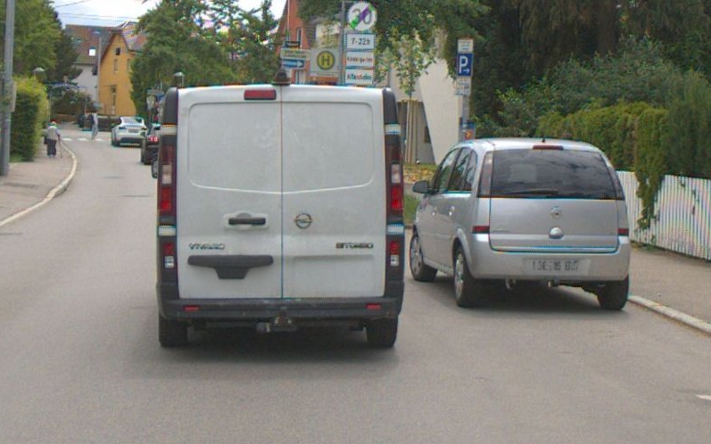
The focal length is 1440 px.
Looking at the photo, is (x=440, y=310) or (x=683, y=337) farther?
(x=440, y=310)

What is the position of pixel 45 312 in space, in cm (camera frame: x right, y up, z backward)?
(-286, -79, -1327)

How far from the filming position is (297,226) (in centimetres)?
1011

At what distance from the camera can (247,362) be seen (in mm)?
10397

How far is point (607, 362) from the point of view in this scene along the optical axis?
10689 millimetres

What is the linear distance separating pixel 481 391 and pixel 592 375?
1.21 meters

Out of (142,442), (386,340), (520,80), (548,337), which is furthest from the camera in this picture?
(520,80)

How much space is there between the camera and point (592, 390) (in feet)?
30.8

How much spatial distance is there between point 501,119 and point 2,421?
2785 centimetres

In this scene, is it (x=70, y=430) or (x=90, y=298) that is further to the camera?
(x=90, y=298)

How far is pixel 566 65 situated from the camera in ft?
109

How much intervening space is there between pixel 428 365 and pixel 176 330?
186cm

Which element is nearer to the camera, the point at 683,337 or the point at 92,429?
the point at 92,429

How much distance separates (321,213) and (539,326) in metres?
3.32

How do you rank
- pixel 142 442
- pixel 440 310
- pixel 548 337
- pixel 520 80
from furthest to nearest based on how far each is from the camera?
pixel 520 80, pixel 440 310, pixel 548 337, pixel 142 442

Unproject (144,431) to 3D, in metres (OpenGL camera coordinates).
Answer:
(-1.14, -1.08, -7.84)

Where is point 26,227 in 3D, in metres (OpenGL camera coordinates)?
(-5.74, -0.11, -24.98)

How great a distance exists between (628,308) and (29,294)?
602 cm

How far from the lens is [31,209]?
99.7ft

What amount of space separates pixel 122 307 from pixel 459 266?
339cm

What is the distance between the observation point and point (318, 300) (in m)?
10.1

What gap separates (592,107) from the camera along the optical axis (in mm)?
28513

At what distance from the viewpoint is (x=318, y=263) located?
1012 cm
